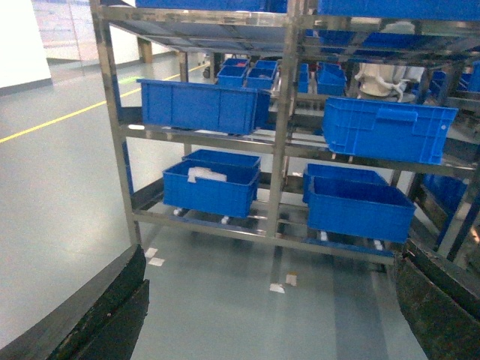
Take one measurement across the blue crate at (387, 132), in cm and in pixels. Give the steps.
Real size ≈ 16.2 cm
Edge pixels: (385, 158), (391, 103)
Size in the image = sqrt((391 - 385)^2 + (158 - 103)^2) = 55 px
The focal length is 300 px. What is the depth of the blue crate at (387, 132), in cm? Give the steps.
Depth = focal length * real size / size in the image = 300 * 16.2 / 55 = 88.4 cm
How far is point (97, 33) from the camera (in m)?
1.04
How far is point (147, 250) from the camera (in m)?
1.58
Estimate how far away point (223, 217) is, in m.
1.52
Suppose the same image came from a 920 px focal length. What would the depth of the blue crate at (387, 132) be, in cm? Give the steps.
Depth = focal length * real size / size in the image = 920 * 16.2 / 55 = 271.0 cm
